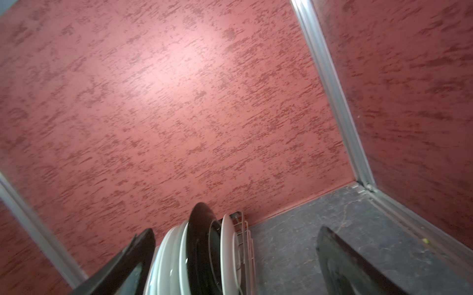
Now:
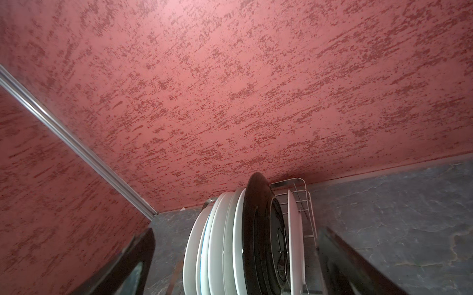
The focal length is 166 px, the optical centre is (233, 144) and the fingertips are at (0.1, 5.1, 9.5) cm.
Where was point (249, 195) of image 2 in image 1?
[193, 219]
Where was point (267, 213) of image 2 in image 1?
[207, 232]
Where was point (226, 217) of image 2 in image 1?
[174, 244]
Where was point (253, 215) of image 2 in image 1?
[196, 235]
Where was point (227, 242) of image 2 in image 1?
[175, 261]
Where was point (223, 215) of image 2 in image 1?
[171, 243]
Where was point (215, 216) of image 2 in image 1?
[164, 248]
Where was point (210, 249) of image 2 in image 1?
[159, 276]
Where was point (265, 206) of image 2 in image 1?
[206, 227]
